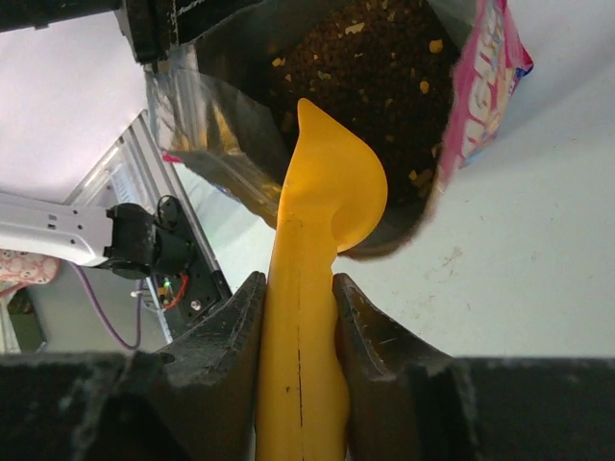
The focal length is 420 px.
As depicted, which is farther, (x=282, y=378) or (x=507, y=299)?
(x=507, y=299)

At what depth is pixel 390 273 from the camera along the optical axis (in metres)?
0.462

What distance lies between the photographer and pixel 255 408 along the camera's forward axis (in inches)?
3.81

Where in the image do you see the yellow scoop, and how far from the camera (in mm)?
[332,182], 173 mm

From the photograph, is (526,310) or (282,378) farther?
(526,310)

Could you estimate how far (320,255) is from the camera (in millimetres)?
137

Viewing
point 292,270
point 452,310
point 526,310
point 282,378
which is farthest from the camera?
point 452,310

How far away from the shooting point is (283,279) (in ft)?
0.414

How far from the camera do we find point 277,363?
102 millimetres

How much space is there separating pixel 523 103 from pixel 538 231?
0.137 meters

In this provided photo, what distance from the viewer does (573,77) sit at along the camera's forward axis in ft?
1.341

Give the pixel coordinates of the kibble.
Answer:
(354,58)

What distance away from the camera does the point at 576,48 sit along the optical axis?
412mm

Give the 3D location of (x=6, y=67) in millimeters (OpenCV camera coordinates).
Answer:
(-444, -240, 597)

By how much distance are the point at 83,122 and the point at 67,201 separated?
0.644 ft

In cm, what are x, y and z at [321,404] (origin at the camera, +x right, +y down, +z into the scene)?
(0.3, 4.0, 9.4)

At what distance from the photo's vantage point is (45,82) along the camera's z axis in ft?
2.100

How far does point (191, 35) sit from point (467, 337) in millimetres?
358

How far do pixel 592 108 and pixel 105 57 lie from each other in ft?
2.190
